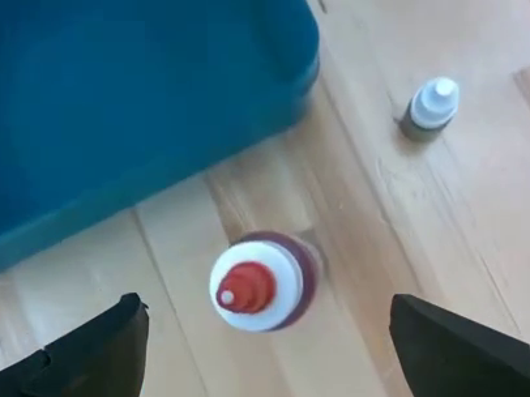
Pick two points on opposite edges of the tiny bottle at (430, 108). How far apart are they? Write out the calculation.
Physical size ≈ 1.6 cm
Edge pixels: (414, 98), (448, 120)
Size in the image = sqrt((448 - 414)^2 + (120 - 98)^2) = 40 px
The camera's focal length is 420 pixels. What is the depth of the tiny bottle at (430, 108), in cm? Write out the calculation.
Depth = focal length * physical size / size in the image = 420 * 1.6 / 40 = 16.8 cm
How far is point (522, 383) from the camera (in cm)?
6.4
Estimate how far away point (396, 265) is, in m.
0.207
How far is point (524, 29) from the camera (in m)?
0.194
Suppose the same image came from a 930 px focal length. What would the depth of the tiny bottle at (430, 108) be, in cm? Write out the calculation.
Depth = focal length * physical size / size in the image = 930 * 1.6 / 40 = 37.2 cm
